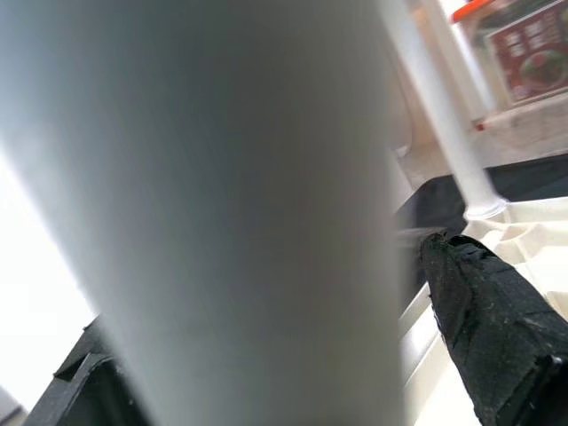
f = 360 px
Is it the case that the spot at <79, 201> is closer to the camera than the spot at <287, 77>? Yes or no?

no

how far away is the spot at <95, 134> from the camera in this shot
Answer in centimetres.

roughly 8.3 cm

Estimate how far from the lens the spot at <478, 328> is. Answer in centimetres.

roughly 7.1 cm

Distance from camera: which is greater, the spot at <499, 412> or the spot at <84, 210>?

the spot at <84, 210>

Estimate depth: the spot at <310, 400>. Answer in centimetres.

roughly 7.7 cm

